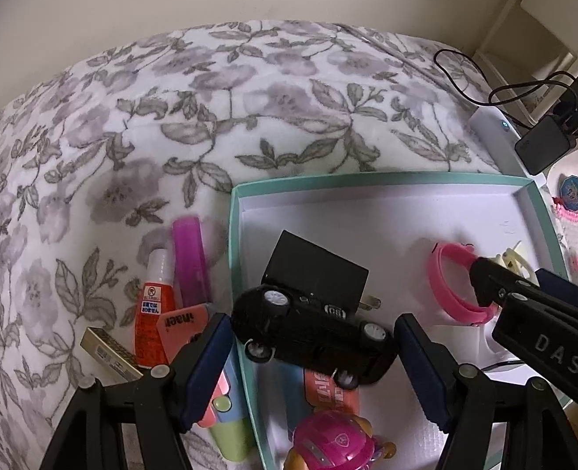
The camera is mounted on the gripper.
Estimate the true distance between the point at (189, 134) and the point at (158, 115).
5.2 cm
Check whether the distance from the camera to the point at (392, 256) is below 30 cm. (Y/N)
Y
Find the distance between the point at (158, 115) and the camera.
22.0 cm
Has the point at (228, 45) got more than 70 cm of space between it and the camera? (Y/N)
N
